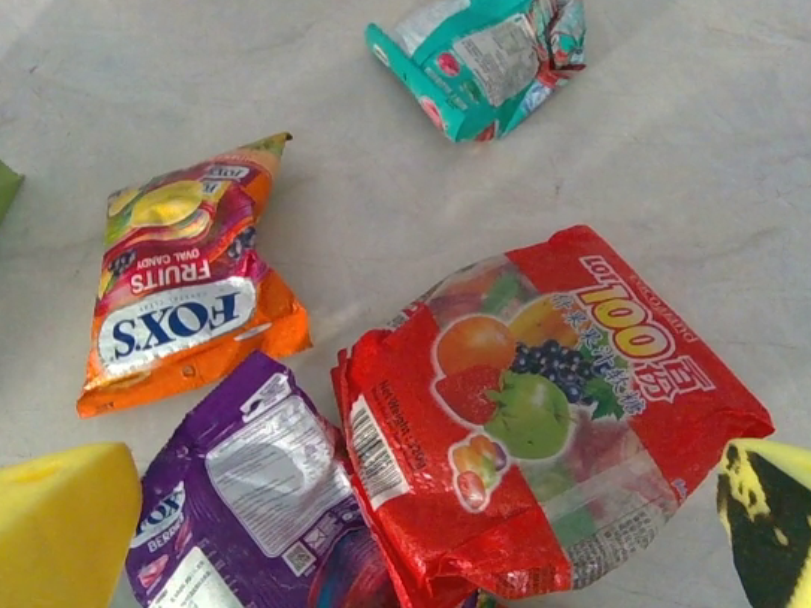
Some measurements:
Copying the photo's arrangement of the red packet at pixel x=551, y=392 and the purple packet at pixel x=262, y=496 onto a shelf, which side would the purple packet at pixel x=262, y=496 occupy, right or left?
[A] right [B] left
B
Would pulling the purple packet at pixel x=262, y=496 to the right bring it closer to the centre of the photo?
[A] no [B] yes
B
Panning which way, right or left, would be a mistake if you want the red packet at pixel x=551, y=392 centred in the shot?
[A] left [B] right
A
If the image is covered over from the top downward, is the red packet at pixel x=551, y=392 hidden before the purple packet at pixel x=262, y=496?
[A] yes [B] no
A
